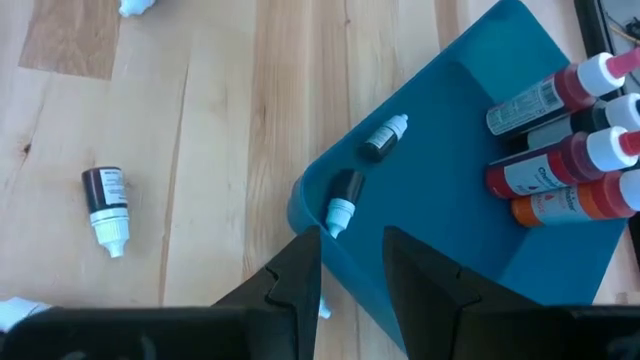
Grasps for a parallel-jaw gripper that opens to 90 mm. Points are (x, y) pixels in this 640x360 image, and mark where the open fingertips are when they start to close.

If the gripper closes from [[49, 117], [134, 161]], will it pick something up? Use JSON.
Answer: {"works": false, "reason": "slips"}

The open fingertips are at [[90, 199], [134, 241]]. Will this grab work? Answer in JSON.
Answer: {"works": false, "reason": "too_narrow"}

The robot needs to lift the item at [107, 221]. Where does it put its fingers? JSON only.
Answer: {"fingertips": [[68, 223], [151, 207]]}

